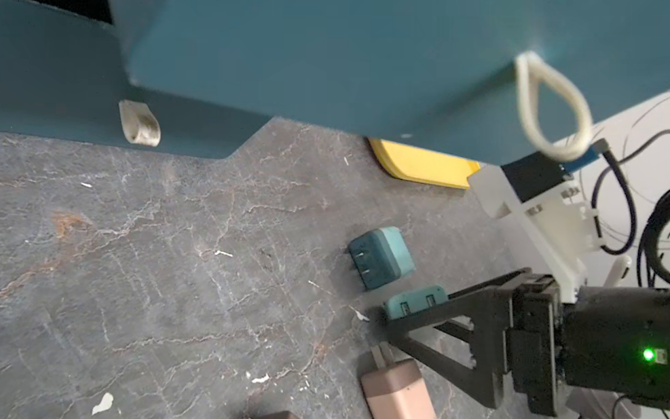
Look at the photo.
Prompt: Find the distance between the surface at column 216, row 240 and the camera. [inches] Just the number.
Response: 10.8

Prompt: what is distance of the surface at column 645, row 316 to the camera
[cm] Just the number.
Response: 28.8

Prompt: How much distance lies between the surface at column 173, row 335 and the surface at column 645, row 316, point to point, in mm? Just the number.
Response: 250

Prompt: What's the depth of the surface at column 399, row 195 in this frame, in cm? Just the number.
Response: 51.2

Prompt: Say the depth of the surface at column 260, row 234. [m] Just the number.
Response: 0.309

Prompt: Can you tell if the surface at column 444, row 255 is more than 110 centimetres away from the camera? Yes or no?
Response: no

